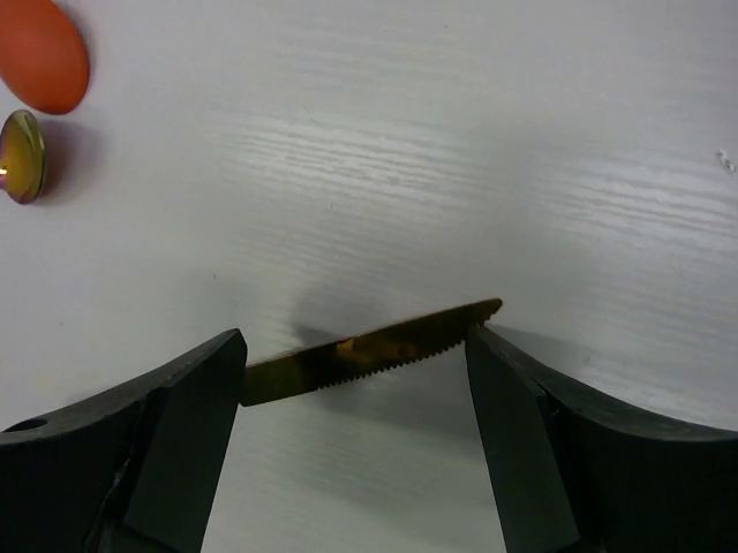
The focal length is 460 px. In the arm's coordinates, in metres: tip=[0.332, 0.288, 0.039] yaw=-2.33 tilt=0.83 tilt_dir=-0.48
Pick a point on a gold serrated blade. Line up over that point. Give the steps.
Gold serrated blade: pixel (369, 348)
Spot straight below the gripper: (365, 332)
Offset right in the picture ≈ 0.001 m
Offset up in the picture ≈ -0.006 m
Picture right, in the arm's axes = (cos(yaw), sin(yaw)) = (cos(-2.33), sin(-2.33)) = (-0.688, -0.725)
Picture up, in the arm's axes = (-sin(yaw), cos(yaw)) = (0.725, -0.688)
Move = offset right · picture right + offset up · picture up = 0.001 · (-0.688, -0.725) + (-0.006) · (0.725, -0.688) = (-0.005, 0.003) m
Target = tip + move = (0.332, 0.288) + (-0.005, 0.003) = (0.327, 0.291) m
Length of the move = √((-0.005)² + 0.003²) = 0.006 m
Lined up already (within 0.02 m)? 0.006 < 0.02, so yes
